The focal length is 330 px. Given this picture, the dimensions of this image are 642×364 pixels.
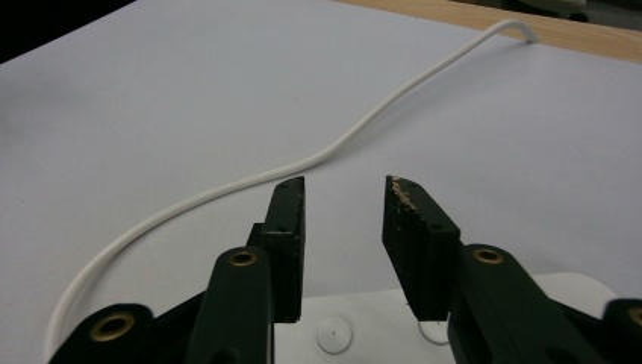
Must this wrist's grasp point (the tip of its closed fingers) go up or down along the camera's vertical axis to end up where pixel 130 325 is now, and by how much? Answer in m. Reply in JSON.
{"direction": "down", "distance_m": 0.019}

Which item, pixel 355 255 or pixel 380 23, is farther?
pixel 380 23

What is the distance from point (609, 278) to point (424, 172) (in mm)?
108

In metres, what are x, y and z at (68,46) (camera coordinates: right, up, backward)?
(-0.329, 0.177, -0.427)

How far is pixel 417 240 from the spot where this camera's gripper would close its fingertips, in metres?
0.037

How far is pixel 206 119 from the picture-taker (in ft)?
0.940

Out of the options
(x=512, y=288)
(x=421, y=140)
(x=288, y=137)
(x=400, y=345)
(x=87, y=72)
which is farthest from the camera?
(x=87, y=72)

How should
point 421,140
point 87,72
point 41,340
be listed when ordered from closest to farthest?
point 41,340 → point 421,140 → point 87,72

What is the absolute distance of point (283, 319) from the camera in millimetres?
77

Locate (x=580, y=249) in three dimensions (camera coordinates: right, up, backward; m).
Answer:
(0.138, -0.036, -0.173)

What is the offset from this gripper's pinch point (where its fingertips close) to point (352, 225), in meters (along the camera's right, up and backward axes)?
(0.010, -0.020, -0.087)

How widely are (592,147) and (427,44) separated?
0.169 meters

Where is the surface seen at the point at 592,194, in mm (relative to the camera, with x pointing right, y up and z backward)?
(160, -8, -192)

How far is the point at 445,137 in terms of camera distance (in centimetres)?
23.6

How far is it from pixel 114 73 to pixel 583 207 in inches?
17.31

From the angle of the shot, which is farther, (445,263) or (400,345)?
(400,345)

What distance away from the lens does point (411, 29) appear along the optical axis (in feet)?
1.117

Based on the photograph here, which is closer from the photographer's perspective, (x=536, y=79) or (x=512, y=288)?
(x=512, y=288)

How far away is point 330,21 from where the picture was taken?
373 mm

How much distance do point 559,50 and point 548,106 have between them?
83mm

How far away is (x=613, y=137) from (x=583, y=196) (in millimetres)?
60

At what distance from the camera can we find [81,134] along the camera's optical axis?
297 mm

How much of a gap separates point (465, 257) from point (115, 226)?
22.8cm

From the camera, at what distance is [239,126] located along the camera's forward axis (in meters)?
0.273

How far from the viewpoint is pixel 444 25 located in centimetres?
33.8

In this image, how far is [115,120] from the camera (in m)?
0.303

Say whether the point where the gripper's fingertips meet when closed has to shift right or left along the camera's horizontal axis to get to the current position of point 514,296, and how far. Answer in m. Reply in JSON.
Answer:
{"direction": "right", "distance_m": 0.026}
